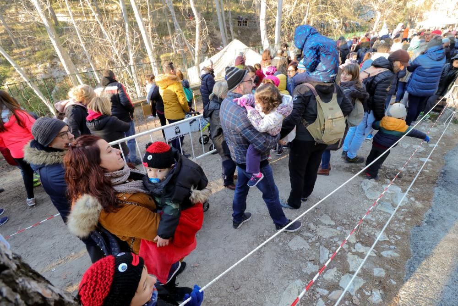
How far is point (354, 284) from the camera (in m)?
2.28
